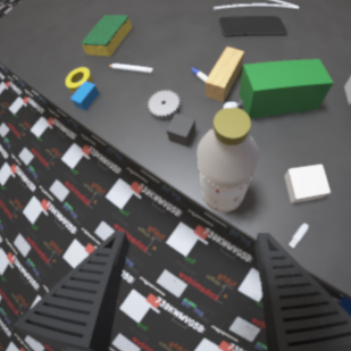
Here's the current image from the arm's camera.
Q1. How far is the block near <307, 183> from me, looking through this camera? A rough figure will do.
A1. 0.33 metres

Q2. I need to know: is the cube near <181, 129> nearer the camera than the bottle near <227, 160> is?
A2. Nope

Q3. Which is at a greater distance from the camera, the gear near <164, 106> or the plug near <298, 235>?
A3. The gear

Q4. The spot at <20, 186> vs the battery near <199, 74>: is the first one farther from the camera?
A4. Yep

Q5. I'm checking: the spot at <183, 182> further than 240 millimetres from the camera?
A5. Yep

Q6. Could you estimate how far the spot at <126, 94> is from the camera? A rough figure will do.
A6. 0.47 metres

